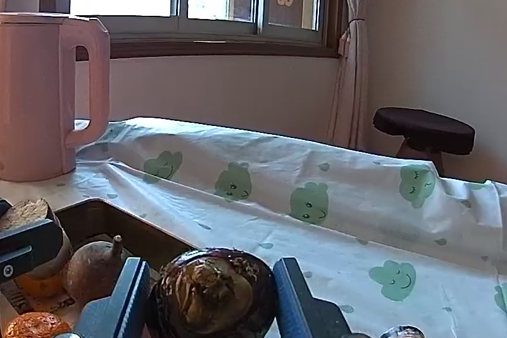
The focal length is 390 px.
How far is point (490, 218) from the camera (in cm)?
32.7
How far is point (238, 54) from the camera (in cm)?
170.6
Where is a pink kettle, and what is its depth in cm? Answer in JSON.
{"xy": [32, 141], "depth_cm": 46.1}
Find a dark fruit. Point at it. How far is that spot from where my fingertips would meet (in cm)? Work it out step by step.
Where the fingertips would meet: at (211, 274), depth ≈ 12.9 cm
Dark fruit: at (211, 307), depth ≈ 10.0 cm
Ahead = object depth - fingertip depth = 10.0 - 12.9 = -2.9 cm
Right of the fingertips ≈ 0.0 cm
Down from the fingertips ≈ 0.1 cm
Straight-line distance = sqrt(ahead^2 + right^2 + down^2) = sqrt((-2.9)^2 + 0.0^2 + 0.1^2) = 2.9 cm
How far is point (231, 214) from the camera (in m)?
0.408
